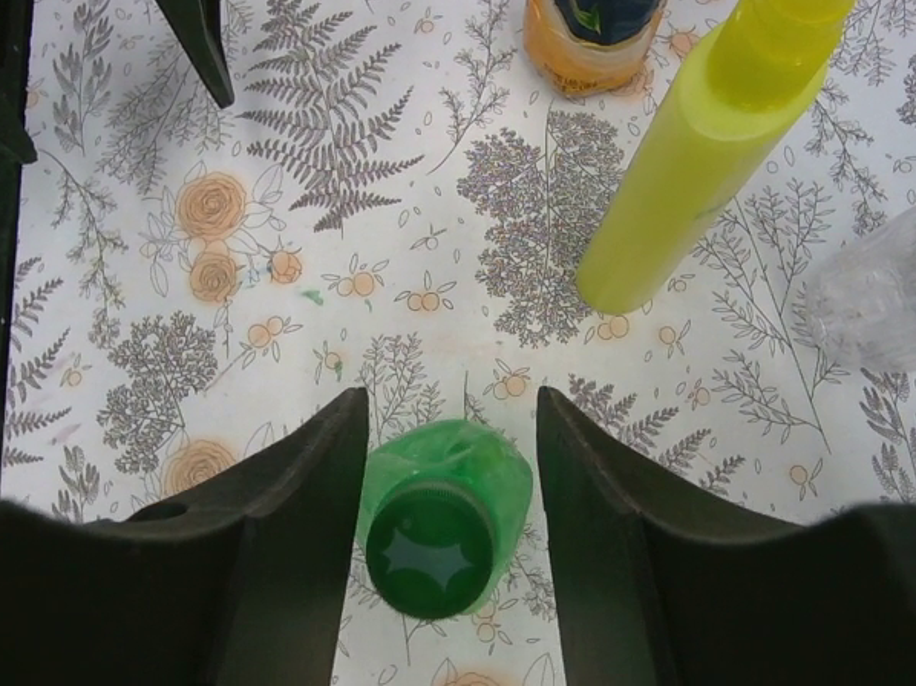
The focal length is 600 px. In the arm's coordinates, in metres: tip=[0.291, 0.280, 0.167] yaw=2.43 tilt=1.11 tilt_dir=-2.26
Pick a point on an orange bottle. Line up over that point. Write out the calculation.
Orange bottle: at (595, 11)
Where the gripper would land: (472, 437)
Gap right in the picture ≈ 0.058 m
Gap up in the picture ≈ 0.179 m
Picture right, in the arm's axes = (cos(yaw), sin(yaw)) = (cos(2.43), sin(2.43)) = (-0.757, 0.653)
Picture up, in the arm's axes = (-sin(yaw), cos(yaw)) = (-0.653, -0.757)
Move = gap right × picture right + gap up × picture up = 0.058 × (-0.757, 0.653) + 0.179 × (-0.653, -0.757) = (-0.161, -0.098) m
Target = tip + move = (0.291, 0.280) + (-0.161, -0.098) = (0.130, 0.182) m
Length of the move = √((-0.161)² + (-0.098)²) = 0.188 m
Lined up to begin with (within 0.02 m)? 0.188 ≥ 0.02, so no
